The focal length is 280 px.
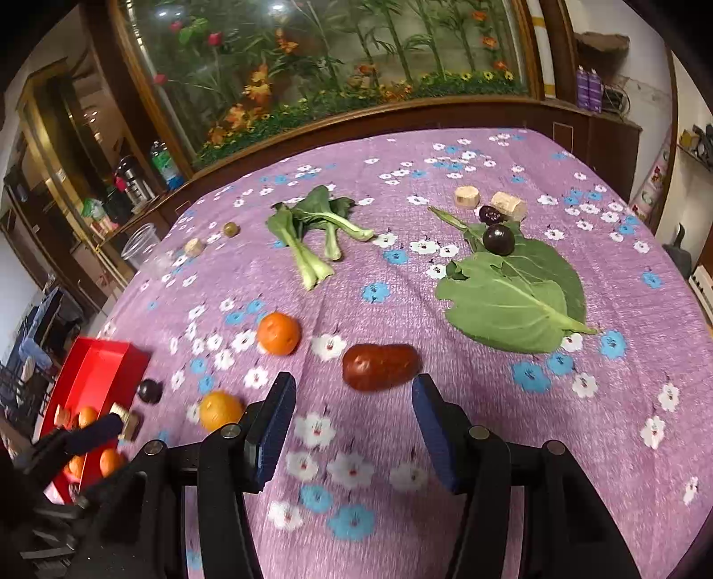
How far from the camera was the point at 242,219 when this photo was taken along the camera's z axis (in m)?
0.417

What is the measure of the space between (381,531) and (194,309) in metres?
0.295

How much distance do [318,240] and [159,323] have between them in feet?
0.786

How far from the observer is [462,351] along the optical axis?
0.169 metres

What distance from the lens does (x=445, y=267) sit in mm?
211

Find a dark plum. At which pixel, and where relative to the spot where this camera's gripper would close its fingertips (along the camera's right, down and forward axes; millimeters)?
(498,239), offset (121, -93, 72)

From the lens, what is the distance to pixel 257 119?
1.015 m

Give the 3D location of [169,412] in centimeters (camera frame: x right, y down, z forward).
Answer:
(-17.2, 9.8, 20.0)

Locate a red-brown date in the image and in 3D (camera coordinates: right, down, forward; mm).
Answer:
(380,366), at (16, 35, 155)

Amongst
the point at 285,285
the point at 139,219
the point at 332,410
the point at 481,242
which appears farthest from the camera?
the point at 139,219

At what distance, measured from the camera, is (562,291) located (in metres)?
0.166

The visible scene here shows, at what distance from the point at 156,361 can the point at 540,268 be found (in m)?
0.397

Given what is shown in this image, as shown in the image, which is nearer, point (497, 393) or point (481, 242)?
point (497, 393)

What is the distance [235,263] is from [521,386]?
33.0 centimetres

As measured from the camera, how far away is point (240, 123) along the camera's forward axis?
101.3 centimetres

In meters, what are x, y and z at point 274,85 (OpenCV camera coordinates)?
(-0.349, -0.986, 0.882)

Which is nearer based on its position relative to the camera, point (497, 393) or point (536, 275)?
point (497, 393)

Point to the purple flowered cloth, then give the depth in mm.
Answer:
(490, 401), 141 mm

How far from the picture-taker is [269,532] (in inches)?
4.69

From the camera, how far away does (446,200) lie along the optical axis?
290mm

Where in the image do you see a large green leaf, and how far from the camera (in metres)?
[513,299], 0.168 metres

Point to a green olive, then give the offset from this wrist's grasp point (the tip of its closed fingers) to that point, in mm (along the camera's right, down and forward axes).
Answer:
[231,228], offset (-187, -156, 249)
